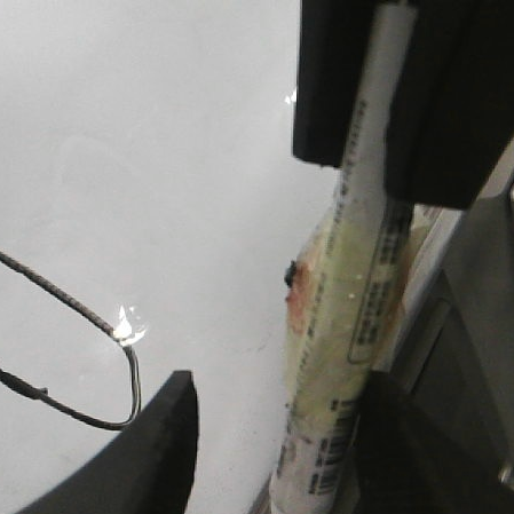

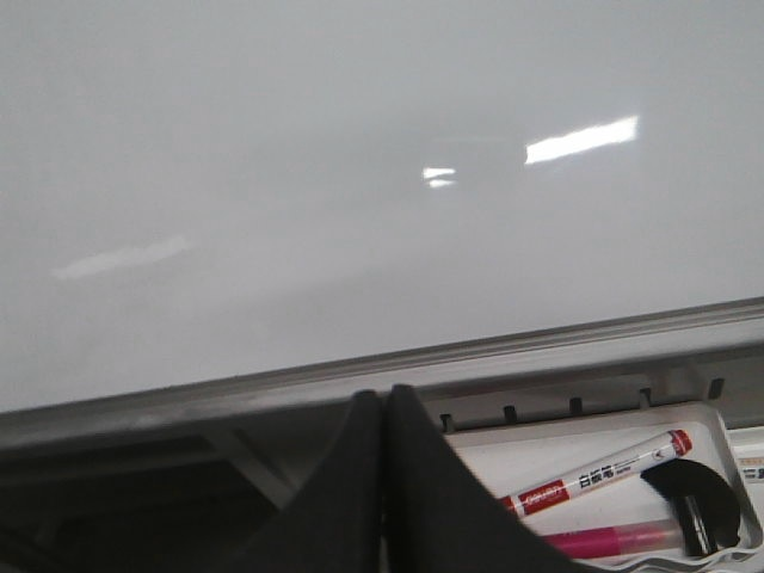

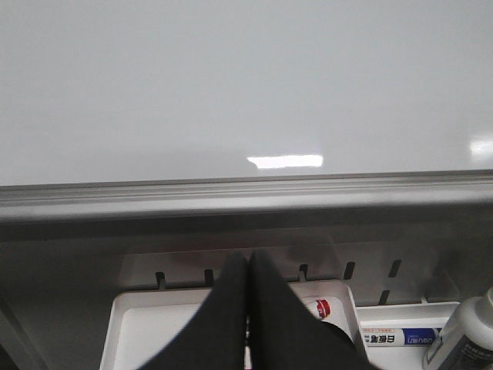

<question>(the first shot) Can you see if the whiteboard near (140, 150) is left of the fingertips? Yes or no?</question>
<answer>yes</answer>
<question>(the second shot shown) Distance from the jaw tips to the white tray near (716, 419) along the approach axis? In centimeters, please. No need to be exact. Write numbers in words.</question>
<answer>nineteen centimetres</answer>
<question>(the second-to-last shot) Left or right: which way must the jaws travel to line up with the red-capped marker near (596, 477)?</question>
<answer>right</answer>
